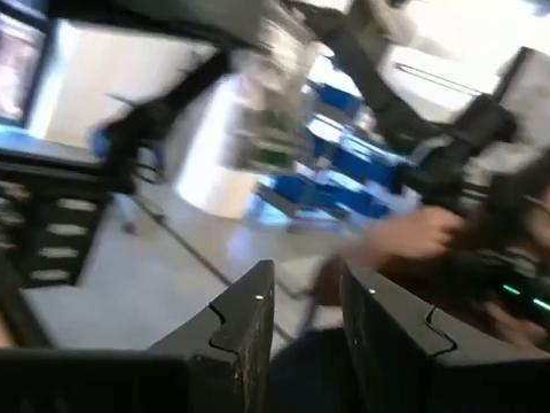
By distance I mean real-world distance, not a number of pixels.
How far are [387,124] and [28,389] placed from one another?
1.771 feet

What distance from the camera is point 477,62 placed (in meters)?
2.791

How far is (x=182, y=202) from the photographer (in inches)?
116.96

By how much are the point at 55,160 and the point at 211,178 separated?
2.523m

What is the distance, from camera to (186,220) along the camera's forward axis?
2.685m

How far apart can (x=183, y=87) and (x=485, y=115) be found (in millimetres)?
473

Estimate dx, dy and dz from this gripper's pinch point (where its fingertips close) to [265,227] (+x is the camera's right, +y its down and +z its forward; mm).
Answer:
(-97, 171, 3214)

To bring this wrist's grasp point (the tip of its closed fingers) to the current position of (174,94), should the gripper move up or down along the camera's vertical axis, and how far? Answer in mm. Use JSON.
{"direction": "up", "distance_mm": 214}

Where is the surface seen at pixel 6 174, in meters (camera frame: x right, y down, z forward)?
(-0.359, -0.042, 0.481)

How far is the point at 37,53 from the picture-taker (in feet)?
7.419

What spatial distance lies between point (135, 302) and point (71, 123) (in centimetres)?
155.3

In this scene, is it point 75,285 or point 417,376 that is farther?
point 75,285

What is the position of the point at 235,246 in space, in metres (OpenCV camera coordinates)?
(-0.287, 0.286, 2.671)

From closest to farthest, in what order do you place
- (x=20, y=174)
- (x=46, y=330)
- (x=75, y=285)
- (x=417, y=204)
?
(x=46, y=330) < (x=20, y=174) < (x=417, y=204) < (x=75, y=285)

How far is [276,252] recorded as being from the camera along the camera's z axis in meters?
2.913

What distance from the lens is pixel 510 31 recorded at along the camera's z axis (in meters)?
2.723

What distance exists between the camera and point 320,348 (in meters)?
0.663

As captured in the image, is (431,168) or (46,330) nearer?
(46,330)

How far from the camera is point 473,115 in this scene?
20.40 inches

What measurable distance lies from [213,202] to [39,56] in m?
1.550

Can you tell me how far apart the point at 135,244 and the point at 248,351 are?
2171 mm

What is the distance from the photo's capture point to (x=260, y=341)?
0.079 meters

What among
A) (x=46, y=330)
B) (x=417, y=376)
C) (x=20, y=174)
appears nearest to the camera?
(x=417, y=376)

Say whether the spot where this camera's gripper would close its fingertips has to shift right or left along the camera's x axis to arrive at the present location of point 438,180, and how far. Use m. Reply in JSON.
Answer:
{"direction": "right", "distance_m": 0.221}

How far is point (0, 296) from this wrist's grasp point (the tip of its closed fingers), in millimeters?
307

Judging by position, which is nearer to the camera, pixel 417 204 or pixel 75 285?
pixel 417 204

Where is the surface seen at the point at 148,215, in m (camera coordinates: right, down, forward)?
(-0.874, 0.060, 2.528)
